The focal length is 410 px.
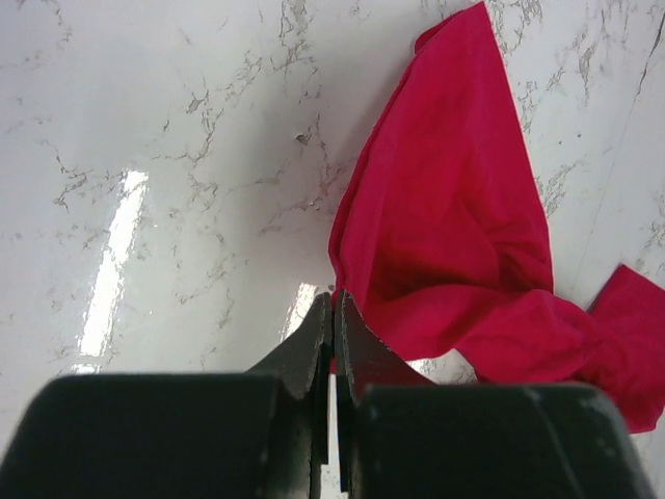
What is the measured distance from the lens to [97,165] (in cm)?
24.5

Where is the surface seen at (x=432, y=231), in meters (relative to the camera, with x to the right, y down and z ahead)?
(0.072, -0.015, 0.310)

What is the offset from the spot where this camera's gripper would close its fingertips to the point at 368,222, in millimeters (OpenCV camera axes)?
(20, -36, 97)

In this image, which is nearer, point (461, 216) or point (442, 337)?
point (442, 337)

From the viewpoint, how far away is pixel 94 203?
0.25 m

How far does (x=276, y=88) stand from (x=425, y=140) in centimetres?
11.1

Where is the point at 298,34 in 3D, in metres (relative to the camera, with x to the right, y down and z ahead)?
(-0.027, -0.146, 0.272)

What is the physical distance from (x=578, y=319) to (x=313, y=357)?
35.6 centimetres

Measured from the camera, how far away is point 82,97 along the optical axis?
23.7 centimetres

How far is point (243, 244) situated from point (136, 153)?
0.09 metres

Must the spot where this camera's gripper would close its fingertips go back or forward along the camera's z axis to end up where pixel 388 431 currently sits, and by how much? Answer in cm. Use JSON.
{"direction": "back", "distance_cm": 11.8}

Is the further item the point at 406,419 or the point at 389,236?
the point at 389,236

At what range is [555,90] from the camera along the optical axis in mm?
348

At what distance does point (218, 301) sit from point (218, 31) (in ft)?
0.58

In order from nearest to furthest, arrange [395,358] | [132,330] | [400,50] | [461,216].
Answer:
1. [395,358]
2. [132,330]
3. [400,50]
4. [461,216]

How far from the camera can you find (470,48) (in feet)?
0.96

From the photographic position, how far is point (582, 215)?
38.0 cm

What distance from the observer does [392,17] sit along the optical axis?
0.29 m

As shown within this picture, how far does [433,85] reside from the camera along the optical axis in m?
0.29

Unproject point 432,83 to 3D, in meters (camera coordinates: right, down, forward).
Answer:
(0.067, -0.118, 0.285)

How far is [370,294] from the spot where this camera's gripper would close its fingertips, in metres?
0.15

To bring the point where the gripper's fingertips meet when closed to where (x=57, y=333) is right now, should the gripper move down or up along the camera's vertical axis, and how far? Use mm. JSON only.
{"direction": "down", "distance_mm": 33}

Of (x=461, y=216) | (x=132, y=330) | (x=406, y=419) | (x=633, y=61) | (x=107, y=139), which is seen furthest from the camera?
(x=633, y=61)

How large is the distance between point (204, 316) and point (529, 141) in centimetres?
29.9

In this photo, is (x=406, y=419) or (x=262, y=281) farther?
(x=262, y=281)

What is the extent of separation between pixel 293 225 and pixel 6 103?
0.18m

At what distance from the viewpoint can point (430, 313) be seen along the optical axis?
0.29m
